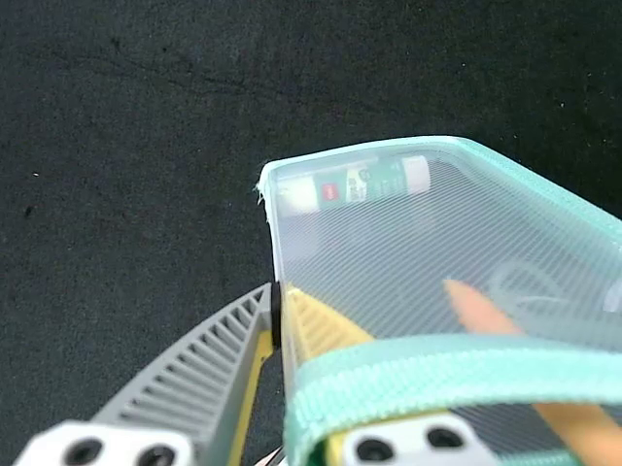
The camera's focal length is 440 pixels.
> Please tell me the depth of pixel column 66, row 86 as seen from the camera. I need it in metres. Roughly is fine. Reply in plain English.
The estimated depth of pixel column 66, row 86 from the camera is 0.27 m.
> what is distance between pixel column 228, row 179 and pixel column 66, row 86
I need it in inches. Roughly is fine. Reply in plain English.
The actual distance between pixel column 228, row 179 and pixel column 66, row 86 is close to 4 in.
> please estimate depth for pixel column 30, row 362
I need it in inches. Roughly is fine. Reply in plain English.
The camera sees pixel column 30, row 362 at a depth of 11 in.
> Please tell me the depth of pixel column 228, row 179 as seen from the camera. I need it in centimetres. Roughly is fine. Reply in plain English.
Pixel column 228, row 179 lies at roughly 27 cm from the camera.
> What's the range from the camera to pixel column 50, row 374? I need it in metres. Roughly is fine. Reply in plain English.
The camera is separated from pixel column 50, row 374 by 0.28 m.
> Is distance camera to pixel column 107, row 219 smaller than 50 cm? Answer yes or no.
Yes.
